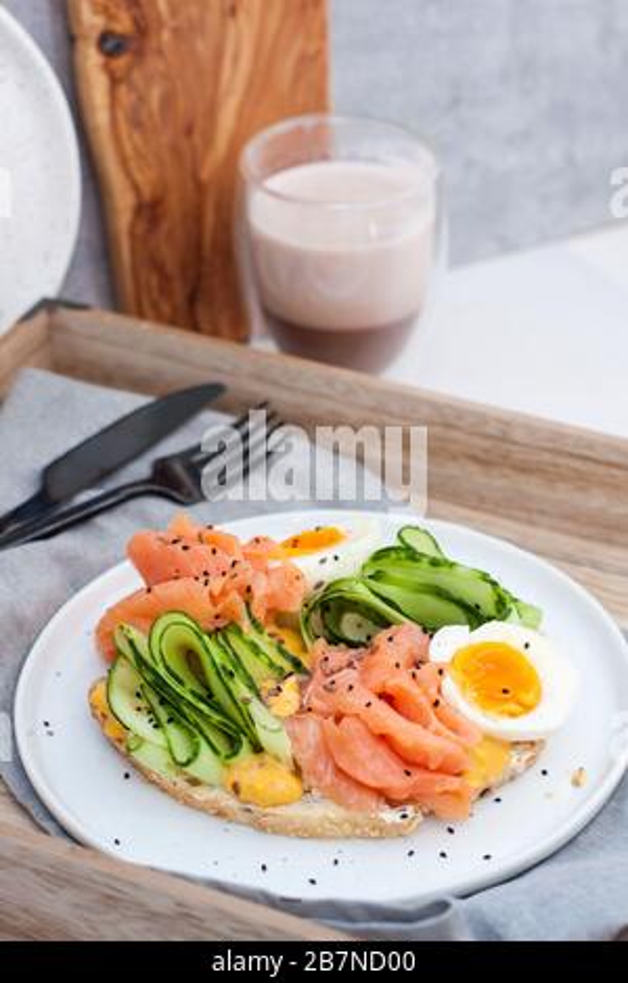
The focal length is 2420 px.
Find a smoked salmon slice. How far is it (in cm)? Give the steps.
Position in the image: (204, 580)
Edges: (105, 613), (300, 572)
Size in the image = √((300 − 105)² + (613 − 572)²) = 199 px
Actual size ≈ 7.1 cm
Depth = focal length × actual size / size in the image = 2420 × 7.1 / 199 = 86.3 cm
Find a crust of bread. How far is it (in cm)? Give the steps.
Position in the image: (308, 806)
Edges: (103, 735), (522, 772)
Size in the image = √((522 − 103)² + (772 − 735)²) = 421 px
Actual size ≈ 13.7 cm
Depth = focal length × actual size / size in the image = 2420 × 13.7 / 421 = 78.8 cm
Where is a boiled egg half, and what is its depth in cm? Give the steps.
Position in the image: (505, 678)
Edges: (432, 641), (568, 712)
Size in the image = √((568 − 432)² + (712 − 641)²) = 153 px
Actual size ≈ 5.2 cm
Depth = focal length × actual size / size in the image = 2420 × 5.2 / 153 = 82.2 cm
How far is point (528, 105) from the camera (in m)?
1.26
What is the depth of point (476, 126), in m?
1.26
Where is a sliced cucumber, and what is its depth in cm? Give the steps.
Position in the image: (438, 580)
Edges: (367, 561), (509, 603)
Size in the image = √((509 − 367)² + (603 − 561)²) = 148 px
Actual size ≈ 5.3 cm
Depth = focal length × actual size / size in the image = 2420 × 5.3 / 148 = 86.7 cm
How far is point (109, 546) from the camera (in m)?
0.95
